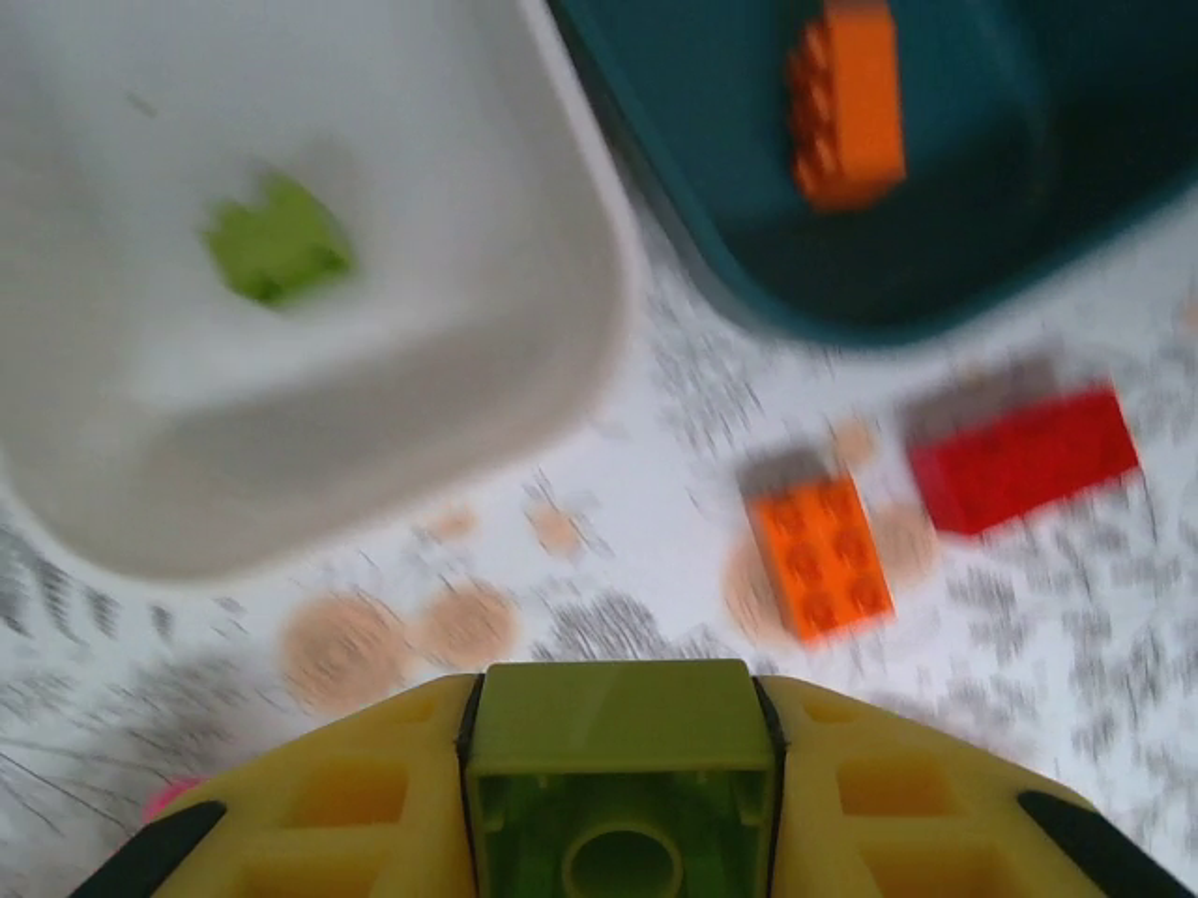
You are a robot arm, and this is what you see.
Edge to edge, the orange brick at pixel (813, 528) spans three centimetres.
The teal tray at pixel (1051, 111) has a depth from the camera of twenty-five centimetres.
Out of the green brick at pixel (622, 781) and the orange brick at pixel (813, 528), the one further from the camera is the orange brick.
